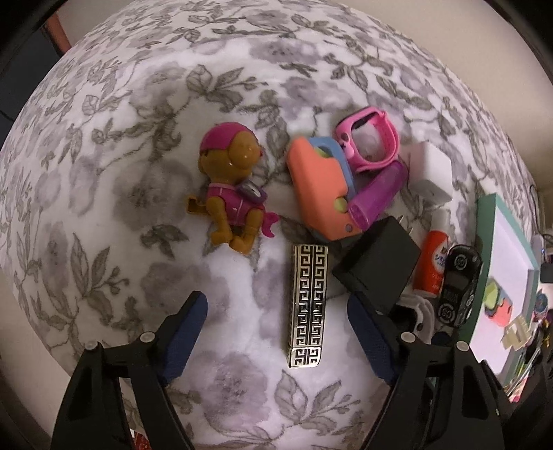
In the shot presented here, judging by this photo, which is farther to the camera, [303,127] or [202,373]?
[303,127]

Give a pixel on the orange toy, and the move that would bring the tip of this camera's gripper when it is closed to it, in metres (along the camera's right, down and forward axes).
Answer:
(321, 187), offset (0.028, -0.065, -0.006)

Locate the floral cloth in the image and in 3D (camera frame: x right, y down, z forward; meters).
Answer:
[104,173], at (-0.145, -0.055, 0.130)

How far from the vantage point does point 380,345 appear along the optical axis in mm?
73

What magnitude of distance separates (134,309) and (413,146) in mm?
267

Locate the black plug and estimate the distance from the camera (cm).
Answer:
(377, 263), 11.5 cm

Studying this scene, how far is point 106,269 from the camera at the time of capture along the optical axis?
123 millimetres

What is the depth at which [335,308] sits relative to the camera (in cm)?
13.8

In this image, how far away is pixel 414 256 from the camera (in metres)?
0.12

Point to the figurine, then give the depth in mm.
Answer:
(232, 194), 116 mm

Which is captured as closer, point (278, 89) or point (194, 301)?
point (194, 301)

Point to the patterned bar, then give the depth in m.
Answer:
[308,301], 0.122 m

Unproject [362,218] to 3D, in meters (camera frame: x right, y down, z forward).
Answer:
(0.052, -0.012, 0.118)

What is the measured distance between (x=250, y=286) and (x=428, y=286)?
13.3cm

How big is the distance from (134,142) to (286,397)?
0.772 feet

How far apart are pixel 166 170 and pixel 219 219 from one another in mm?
68

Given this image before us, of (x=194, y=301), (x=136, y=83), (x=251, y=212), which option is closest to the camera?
(x=194, y=301)

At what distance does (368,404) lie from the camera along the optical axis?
131mm

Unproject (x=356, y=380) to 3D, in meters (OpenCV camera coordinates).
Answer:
(0.064, 0.113, 0.133)

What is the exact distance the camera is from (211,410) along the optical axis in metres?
0.12

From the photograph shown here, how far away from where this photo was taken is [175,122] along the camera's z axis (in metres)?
0.14

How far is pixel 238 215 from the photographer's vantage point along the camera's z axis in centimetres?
11.7
